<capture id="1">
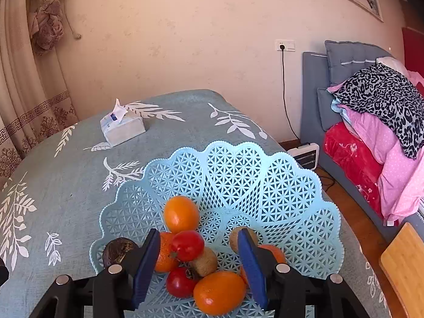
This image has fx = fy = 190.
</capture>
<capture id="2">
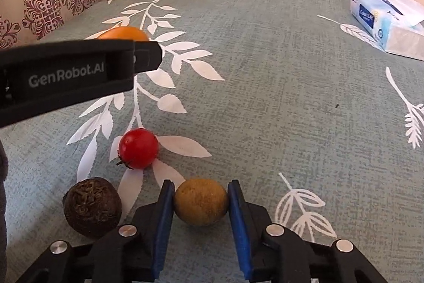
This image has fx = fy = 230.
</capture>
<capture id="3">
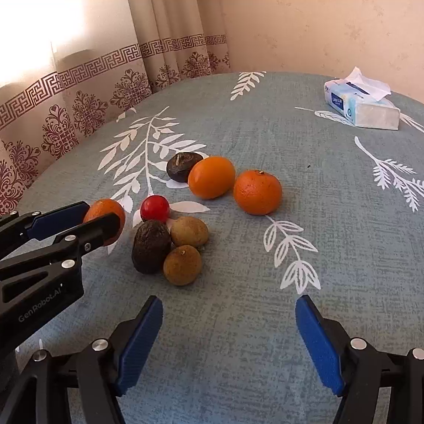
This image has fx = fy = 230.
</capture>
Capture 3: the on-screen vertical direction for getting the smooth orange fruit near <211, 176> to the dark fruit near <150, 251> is down
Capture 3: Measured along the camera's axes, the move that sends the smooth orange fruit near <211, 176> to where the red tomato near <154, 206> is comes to 4.8 cm left, 2.7 cm down and 0.7 cm back.
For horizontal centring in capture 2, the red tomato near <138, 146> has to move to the right.
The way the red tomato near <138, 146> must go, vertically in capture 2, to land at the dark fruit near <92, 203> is down.
